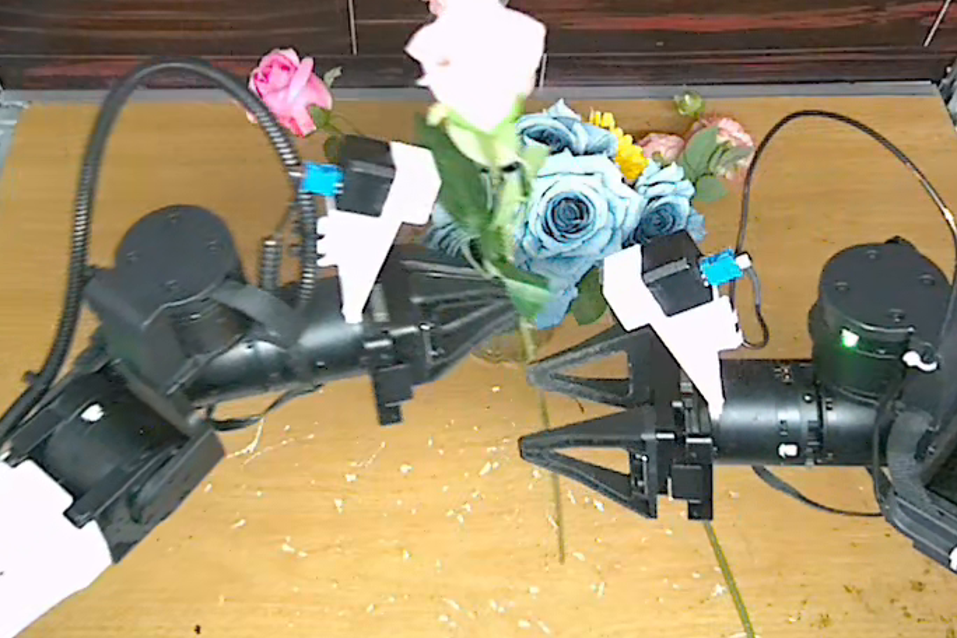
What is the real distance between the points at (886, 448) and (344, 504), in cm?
53.1
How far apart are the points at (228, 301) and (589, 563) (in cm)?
54.0
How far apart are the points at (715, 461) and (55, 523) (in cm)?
33.3
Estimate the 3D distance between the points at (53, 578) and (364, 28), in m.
0.802
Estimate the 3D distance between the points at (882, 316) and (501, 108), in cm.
19.9
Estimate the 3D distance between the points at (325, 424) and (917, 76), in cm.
83.8
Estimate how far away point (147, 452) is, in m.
0.501
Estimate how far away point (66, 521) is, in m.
0.476
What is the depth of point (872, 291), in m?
0.482
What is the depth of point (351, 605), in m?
0.859
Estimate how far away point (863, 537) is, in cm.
89.2
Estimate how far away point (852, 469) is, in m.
0.524
